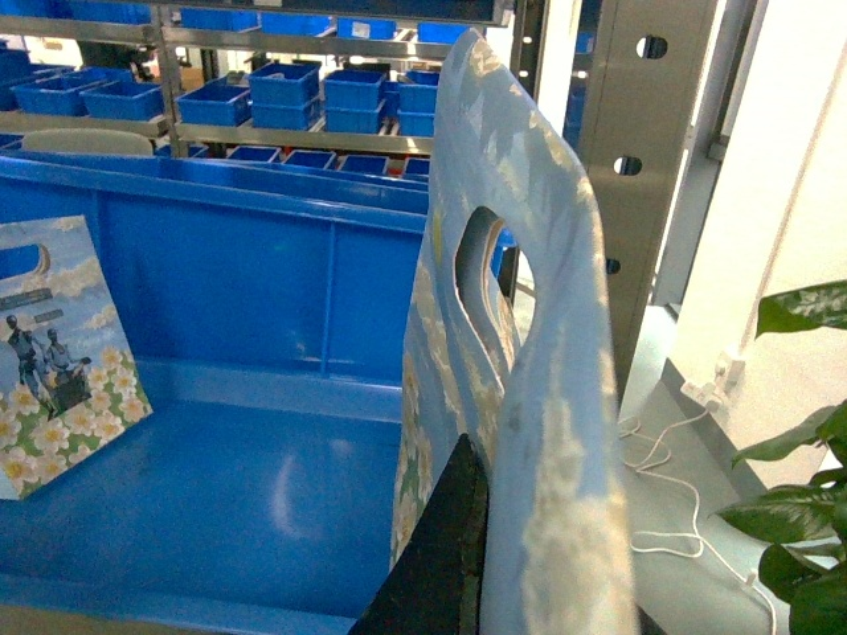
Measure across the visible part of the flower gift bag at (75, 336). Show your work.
True span ≈ 17.5 cm
Edge pixels: (75, 217), (75, 465)
Apparent span = 465 − 217 = 248 px
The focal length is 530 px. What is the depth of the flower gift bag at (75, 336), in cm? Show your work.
Distance from the camera = focal length × true span ÷ apparent span = 530 × 17.5 ÷ 248 = 37.4 cm
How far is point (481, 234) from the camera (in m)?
0.10
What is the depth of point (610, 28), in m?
0.22
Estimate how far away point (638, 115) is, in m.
0.24
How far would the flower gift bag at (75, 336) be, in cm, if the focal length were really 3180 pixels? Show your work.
Distance from the camera = focal length × true span ÷ apparent span = 3180 × 17.5 ÷ 248 = 224.4 cm
